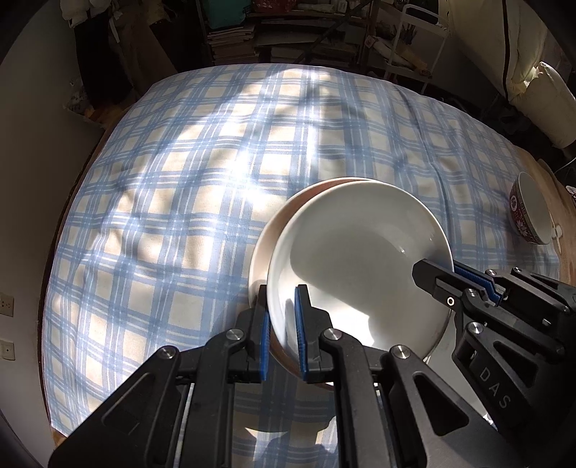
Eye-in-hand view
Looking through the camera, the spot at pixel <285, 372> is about 15.6 cm away.
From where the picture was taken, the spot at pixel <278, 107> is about 25.8 cm away.
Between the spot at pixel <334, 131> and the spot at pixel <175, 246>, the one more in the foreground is the spot at pixel <175, 246>.
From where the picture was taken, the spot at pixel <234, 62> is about 72.5 cm away.
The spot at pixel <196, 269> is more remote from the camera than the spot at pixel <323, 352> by 10.7 cm.
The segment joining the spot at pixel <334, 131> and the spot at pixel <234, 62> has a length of 83.4 cm.
